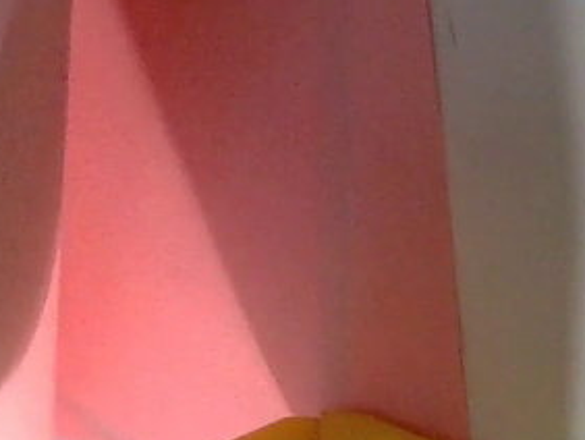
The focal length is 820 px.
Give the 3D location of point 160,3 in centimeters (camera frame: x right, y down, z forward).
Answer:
(-1.5, -2.5, 9.5)

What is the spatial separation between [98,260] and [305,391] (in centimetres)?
4.0

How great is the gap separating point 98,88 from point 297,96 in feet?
0.117

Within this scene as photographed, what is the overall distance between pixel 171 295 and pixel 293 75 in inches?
1.56

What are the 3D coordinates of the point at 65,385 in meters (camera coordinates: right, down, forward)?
(-0.038, 0.027, 0.139)

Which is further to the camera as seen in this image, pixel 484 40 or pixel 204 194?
pixel 204 194

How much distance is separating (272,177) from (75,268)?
4.8 cm

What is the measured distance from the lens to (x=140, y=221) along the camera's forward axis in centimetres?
11.0

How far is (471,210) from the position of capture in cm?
7.4

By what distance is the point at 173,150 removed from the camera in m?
0.101

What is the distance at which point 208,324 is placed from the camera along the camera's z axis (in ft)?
0.350

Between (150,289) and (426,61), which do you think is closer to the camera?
(426,61)

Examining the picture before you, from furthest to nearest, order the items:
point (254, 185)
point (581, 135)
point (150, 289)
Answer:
point (150, 289)
point (254, 185)
point (581, 135)

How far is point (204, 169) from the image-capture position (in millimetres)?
98

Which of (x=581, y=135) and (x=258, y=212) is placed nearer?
(x=581, y=135)

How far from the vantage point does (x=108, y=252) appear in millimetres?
118

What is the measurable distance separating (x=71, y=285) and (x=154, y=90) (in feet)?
0.137

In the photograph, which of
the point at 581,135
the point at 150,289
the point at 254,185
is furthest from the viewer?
the point at 150,289

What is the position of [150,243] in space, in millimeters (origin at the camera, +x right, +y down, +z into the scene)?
(-19, 3, 110)

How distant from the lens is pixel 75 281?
0.126 meters

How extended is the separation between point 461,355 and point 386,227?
0.014 metres

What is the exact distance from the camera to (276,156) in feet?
0.292

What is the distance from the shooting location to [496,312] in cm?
7.6
